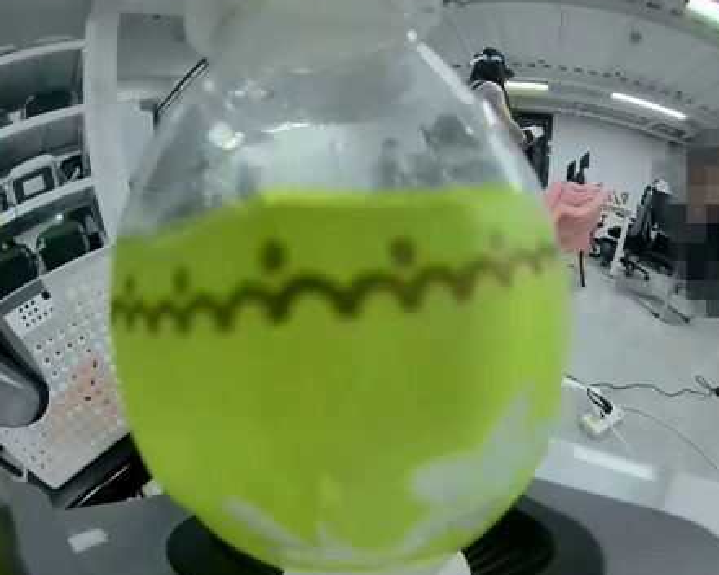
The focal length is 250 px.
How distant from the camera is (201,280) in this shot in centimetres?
4.7

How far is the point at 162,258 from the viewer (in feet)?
0.160

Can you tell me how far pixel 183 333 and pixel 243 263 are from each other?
0.019 meters

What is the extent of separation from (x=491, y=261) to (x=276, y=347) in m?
0.043

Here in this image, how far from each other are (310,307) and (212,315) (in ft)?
0.066

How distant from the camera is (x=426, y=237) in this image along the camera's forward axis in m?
0.045

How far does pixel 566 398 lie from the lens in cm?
65.6

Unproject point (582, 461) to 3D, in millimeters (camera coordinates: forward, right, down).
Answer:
(132, 201, 144)

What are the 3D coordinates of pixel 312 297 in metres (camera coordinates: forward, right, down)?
(0.044, -0.008, 0.002)

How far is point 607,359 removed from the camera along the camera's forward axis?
0.814m

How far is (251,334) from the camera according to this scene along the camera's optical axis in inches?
1.71

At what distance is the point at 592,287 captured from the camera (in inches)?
64.45

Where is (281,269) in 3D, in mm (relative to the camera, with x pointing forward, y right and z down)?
(46, -14, -4)

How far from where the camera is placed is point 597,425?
486 mm

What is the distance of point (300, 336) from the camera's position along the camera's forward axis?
0.140 ft

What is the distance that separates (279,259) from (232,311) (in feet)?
0.044
